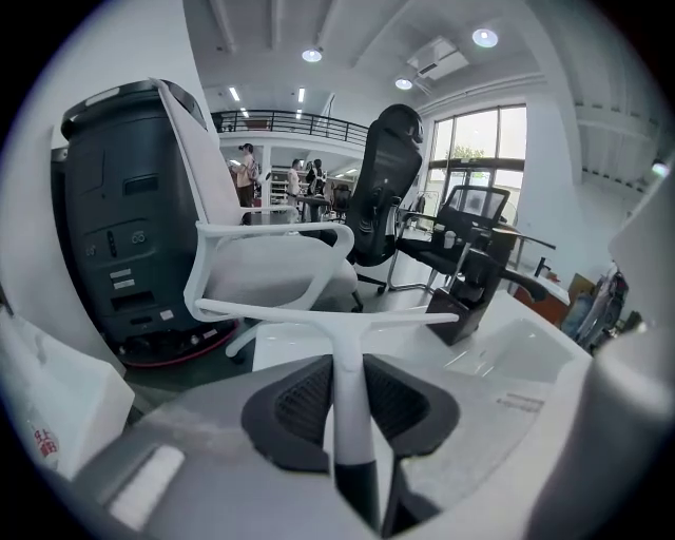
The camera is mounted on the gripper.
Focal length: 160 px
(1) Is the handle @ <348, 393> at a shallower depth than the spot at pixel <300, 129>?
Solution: yep
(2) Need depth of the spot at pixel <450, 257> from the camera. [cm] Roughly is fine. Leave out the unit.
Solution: 77
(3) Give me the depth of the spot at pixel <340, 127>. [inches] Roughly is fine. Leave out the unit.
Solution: 154
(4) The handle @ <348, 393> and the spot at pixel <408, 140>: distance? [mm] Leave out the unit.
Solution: 887
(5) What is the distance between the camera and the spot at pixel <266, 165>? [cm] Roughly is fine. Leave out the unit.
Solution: 392
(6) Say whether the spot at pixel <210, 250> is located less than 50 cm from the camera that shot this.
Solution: yep
